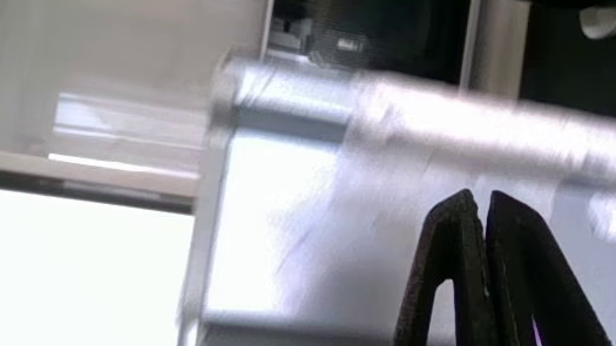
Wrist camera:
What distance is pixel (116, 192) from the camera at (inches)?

About 28.7 inches.

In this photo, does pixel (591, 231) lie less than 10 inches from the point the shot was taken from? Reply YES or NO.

YES

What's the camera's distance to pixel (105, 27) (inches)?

I'd say 57.5 inches.

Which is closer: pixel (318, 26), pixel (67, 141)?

Should be pixel (318, 26).

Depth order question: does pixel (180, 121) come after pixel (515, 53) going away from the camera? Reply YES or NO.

YES

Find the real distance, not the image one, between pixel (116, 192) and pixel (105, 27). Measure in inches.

That's roughly 31.7 inches.

